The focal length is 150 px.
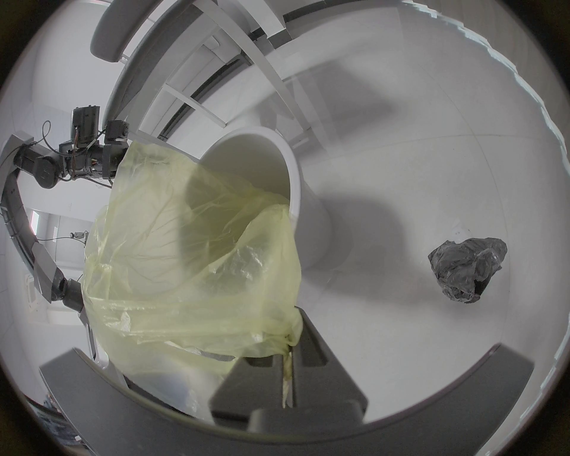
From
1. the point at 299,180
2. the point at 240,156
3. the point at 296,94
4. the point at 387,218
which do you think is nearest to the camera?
the point at 299,180

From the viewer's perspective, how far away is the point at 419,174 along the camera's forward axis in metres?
0.254

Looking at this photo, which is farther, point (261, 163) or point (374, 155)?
point (374, 155)

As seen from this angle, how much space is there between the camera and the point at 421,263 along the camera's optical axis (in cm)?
23.5

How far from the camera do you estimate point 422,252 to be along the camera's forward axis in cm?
23.6

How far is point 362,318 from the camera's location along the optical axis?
0.274 metres

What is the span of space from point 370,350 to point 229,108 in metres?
1.146

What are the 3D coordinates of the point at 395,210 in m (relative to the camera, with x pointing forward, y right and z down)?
(0.276, 0.231, -0.038)

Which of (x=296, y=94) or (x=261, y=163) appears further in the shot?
(x=296, y=94)

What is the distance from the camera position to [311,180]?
1.259ft

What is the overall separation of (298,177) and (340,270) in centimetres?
25.8

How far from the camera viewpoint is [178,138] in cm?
105.7

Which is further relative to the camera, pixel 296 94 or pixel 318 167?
pixel 296 94

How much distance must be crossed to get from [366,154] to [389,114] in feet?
0.487

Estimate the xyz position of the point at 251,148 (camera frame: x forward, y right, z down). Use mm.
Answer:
(205, -48, -115)

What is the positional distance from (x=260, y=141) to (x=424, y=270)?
361 mm

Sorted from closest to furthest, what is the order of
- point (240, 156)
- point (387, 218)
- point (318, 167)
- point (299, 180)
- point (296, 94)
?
point (299, 180) < point (240, 156) < point (387, 218) < point (318, 167) < point (296, 94)

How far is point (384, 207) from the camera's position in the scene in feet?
0.945

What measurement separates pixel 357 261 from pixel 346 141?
0.296 m

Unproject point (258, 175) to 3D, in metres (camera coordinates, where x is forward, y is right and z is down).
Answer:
(0.273, -0.047, -0.097)

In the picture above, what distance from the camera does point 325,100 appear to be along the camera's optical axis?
39.8cm

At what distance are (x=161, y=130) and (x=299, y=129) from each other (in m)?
1.583

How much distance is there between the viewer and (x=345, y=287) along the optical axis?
305mm
